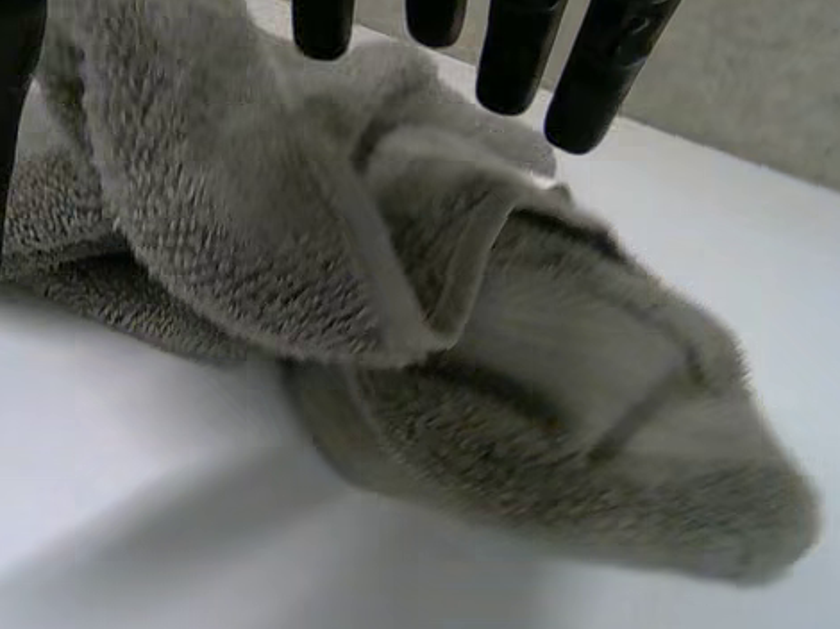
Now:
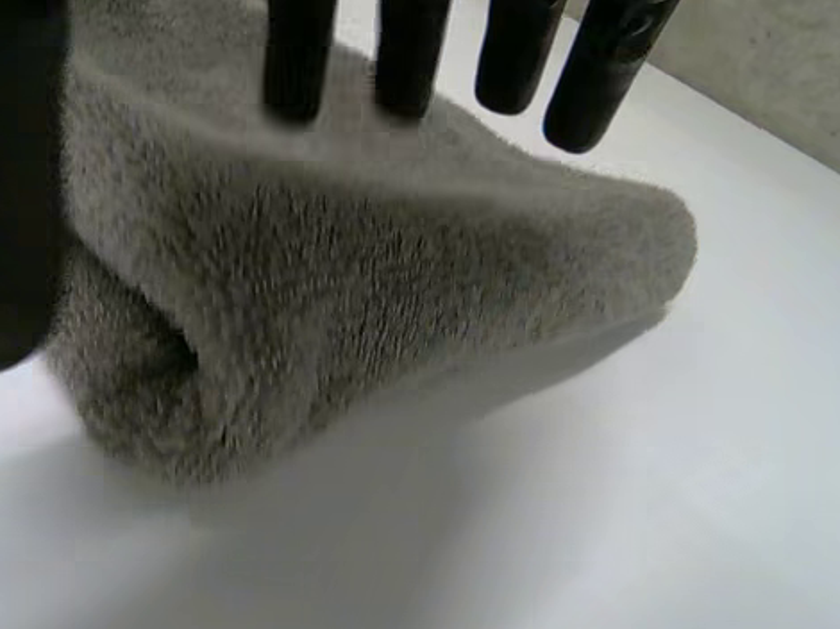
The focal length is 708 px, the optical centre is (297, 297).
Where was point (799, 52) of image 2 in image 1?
[768, 75]
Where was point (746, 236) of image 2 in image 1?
[785, 301]
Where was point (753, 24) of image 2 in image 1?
[710, 53]
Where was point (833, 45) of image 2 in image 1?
[803, 62]
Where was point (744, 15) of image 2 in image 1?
[698, 46]
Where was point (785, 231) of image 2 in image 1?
[822, 282]
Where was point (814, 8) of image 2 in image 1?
[772, 27]
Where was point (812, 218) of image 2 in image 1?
out of view
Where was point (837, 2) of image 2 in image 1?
[795, 18]
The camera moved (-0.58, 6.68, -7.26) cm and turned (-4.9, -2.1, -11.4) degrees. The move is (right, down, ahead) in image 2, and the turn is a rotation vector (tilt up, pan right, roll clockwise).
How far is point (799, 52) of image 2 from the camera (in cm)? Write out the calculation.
Match in image 1: (768, 75)
Lens distortion: small
Without the rotation = (768, 75) rotated by (4.9, 2.1, 11.4) degrees = (862, 107)
Disparity in x = 862 - 799 = 63 px
Pixels from centre = 862 - 297 = 565 px
Depth = (focal length × move right - pixels from centre × move ahead) / disparity = (708 × (-0.58) - 565 × (-7.26)) / 63 = (-410.64 - (-4101.9)) / 63 = 3691.26 / 63 = 58.6 cm
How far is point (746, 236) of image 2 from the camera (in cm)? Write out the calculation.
Match in image 1: (785, 301)
Lens distortion: small
Without the rotation = (785, 301) rotated by (4.9, 2.1, 11.4) degrees = (818, 342)
Disparity in y = 342 - 236 = 106 px
Pixels from centre = 342 - 297 = 45 px
Depth = (focal length × move down - pixels from centre × move ahead) / disparity = (708 × 6.68 - 45 × (-7.26)) / 106 = (4729.44 - (-326.7)) / 106 = 5056.14 / 106 = 47.7 cm
